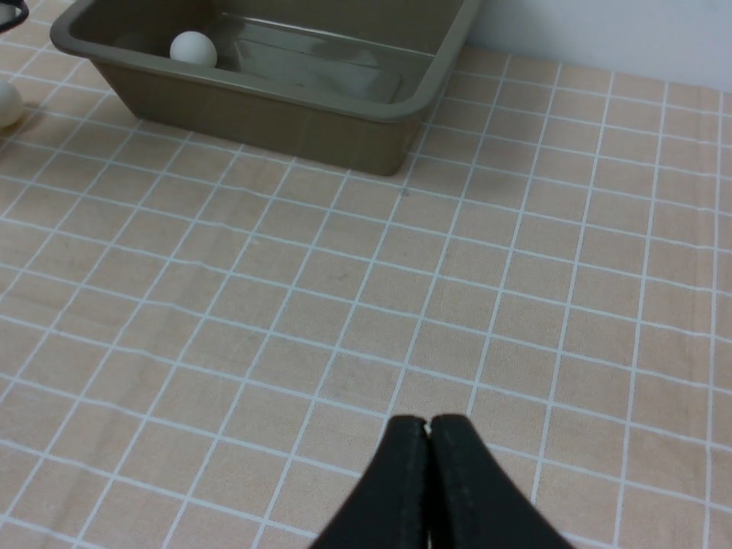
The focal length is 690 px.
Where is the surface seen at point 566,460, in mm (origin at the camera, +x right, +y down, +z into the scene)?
(121, 112, 409)

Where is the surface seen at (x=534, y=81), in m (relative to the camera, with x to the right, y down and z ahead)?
(0.155, -0.178, 0.633)

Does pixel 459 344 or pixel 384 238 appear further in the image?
pixel 384 238

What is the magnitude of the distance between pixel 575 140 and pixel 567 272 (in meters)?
0.144

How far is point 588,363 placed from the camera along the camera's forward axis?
1.475 ft

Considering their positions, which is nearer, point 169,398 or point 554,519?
point 554,519

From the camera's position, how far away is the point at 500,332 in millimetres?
468

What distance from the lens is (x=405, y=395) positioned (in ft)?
1.450

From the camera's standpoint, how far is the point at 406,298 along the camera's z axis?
1.606ft

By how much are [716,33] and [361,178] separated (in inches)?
12.94

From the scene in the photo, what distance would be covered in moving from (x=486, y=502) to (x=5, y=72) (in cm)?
71.8

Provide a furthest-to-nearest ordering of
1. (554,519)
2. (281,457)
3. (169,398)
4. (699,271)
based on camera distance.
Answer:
1. (699,271)
2. (169,398)
3. (281,457)
4. (554,519)

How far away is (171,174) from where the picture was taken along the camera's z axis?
577mm

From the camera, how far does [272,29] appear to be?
0.695 meters

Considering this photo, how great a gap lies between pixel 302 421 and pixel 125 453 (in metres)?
0.107

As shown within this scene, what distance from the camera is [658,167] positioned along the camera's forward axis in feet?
1.832

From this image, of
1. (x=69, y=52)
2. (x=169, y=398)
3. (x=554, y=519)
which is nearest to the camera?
(x=554, y=519)

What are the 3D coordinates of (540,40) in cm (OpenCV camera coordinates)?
(16.3, -21.9, 64.4)

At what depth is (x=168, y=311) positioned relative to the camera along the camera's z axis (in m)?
0.493

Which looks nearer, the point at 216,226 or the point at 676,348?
the point at 676,348

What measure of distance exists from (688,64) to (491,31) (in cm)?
18.1

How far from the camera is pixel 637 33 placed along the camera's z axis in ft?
1.987

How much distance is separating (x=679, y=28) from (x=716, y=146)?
0.358ft
